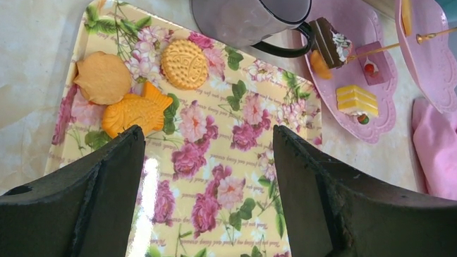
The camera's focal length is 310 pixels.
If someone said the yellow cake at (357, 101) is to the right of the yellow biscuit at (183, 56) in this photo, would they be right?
yes
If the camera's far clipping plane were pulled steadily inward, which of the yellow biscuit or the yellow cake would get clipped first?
the yellow cake
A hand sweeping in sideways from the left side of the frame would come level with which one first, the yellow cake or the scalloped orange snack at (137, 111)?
the scalloped orange snack
